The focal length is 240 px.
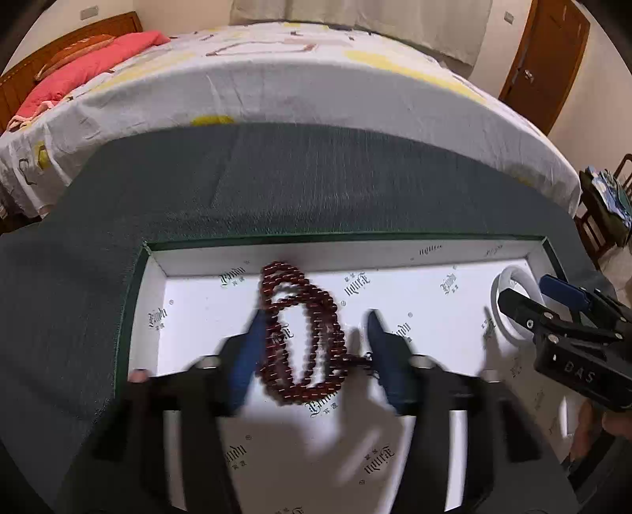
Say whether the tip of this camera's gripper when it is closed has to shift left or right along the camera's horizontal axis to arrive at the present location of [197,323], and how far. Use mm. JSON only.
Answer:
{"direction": "left", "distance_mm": 68}

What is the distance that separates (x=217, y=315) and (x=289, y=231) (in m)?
0.089

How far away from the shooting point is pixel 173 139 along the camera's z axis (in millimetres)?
265

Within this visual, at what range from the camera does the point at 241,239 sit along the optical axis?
12.5 cm

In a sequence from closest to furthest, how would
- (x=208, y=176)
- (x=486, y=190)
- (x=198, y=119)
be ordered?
(x=208, y=176) → (x=486, y=190) → (x=198, y=119)

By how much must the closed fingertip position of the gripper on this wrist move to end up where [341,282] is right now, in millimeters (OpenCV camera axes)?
(16, -18, 19)

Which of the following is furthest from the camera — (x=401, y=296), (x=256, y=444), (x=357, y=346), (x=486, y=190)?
(x=486, y=190)

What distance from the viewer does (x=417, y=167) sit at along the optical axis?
26.4cm

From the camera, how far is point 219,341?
12.2cm

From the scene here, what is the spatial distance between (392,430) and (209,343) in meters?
0.112

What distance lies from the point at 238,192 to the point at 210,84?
21.8 cm

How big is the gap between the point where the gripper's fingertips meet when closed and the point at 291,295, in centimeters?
2.1

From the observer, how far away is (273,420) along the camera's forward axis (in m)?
0.103

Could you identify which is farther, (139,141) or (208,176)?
(139,141)

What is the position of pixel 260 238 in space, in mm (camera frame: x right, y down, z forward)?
(-29, -9, 126)

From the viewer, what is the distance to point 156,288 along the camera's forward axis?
12.2cm

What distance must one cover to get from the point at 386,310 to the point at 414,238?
4.8 centimetres

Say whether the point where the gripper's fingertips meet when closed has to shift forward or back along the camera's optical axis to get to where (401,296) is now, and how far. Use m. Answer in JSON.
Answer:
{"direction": "forward", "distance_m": 0.019}

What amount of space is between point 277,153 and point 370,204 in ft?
0.386

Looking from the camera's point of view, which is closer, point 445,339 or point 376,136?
point 445,339

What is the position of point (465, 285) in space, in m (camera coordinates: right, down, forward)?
(0.113, 0.023, 0.159)

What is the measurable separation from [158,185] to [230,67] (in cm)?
20.7

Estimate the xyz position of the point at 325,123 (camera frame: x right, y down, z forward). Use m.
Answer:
(0.013, -0.185, 0.306)

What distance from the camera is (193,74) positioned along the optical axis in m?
0.255

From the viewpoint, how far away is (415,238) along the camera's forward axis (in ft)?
0.461

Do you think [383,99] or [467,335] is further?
[383,99]

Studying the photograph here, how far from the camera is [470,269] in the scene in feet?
0.548
